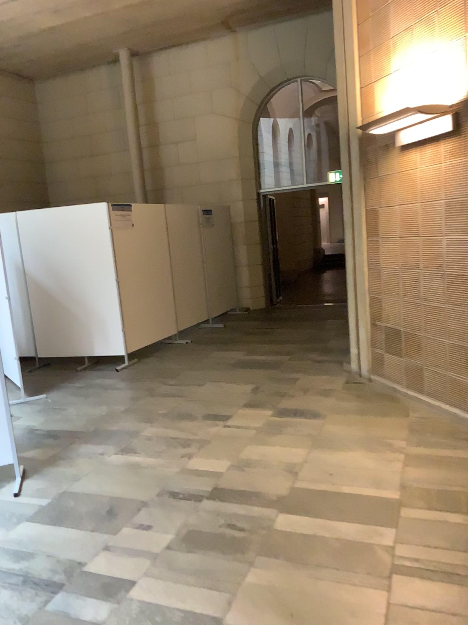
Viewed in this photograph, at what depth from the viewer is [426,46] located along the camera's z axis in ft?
11.7

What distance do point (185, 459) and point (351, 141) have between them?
3032mm

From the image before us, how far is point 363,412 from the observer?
4.07 metres

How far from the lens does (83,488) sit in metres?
3.19

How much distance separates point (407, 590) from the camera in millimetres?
2119

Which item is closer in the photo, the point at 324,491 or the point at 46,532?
the point at 46,532

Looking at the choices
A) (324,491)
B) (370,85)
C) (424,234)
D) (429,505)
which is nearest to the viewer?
(429,505)

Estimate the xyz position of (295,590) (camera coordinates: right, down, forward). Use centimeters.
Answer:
(25, 117, 216)

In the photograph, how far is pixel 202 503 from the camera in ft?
9.47

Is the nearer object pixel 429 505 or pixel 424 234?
pixel 429 505

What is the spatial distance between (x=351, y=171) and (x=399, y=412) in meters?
2.15

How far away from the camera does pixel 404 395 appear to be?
437 cm

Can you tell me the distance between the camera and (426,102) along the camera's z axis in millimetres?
3598

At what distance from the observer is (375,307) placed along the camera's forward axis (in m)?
4.70

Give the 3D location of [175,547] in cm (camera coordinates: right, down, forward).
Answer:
(-29, 114, 251)

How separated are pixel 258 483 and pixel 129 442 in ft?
3.97

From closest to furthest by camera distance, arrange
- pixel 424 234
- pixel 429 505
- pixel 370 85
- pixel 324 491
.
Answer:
1. pixel 429 505
2. pixel 324 491
3. pixel 424 234
4. pixel 370 85

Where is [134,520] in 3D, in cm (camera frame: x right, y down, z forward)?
(-54, 112, 277)

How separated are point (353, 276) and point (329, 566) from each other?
3049 mm

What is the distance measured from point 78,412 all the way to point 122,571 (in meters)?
2.40

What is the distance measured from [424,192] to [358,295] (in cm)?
126

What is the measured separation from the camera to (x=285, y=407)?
14.1 feet
